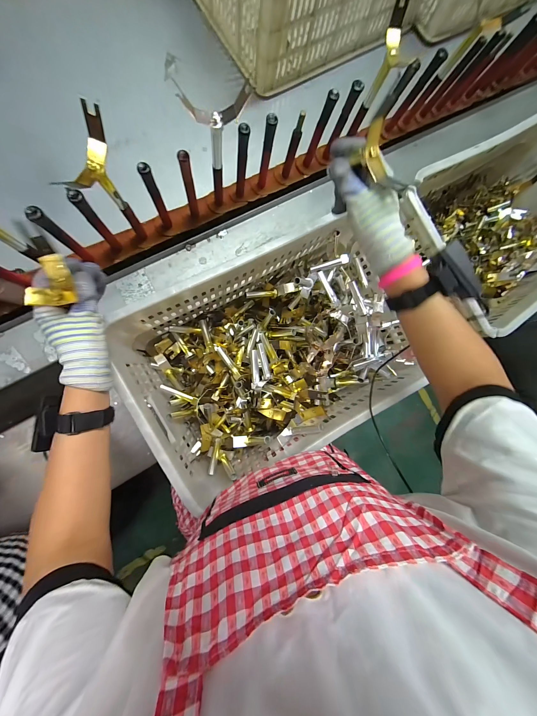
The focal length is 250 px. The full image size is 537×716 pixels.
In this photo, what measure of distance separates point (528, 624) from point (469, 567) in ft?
0.12

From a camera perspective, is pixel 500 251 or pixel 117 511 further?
pixel 117 511

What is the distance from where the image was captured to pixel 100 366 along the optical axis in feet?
1.06

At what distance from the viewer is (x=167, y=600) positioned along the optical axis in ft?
0.72

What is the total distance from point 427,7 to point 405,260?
796 mm

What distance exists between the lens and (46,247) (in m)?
0.29

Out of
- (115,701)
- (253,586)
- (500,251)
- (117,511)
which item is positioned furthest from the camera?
(117,511)

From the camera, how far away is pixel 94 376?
319 millimetres

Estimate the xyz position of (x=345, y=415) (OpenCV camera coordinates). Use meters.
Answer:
(0.141, 0.105, 0.464)

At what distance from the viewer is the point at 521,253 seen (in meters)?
0.67

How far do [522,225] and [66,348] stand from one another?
3.527ft

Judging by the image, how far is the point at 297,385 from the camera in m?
0.56

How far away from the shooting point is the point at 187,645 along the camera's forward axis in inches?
7.21

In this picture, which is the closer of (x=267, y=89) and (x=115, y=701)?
(x=115, y=701)

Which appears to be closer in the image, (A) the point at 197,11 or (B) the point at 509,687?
(B) the point at 509,687

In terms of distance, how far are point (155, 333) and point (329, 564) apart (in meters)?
0.53

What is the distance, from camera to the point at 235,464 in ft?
1.74

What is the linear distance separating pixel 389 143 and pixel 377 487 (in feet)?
2.33

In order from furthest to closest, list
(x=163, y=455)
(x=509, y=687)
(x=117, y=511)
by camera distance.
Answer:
(x=117, y=511), (x=163, y=455), (x=509, y=687)

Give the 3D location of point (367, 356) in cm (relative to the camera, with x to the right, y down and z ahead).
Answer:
(19.9, -0.3, 50.8)

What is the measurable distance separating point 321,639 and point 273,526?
0.302ft

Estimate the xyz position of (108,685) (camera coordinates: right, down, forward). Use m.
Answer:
(-0.101, 0.207, 0.161)

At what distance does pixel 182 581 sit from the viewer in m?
0.23
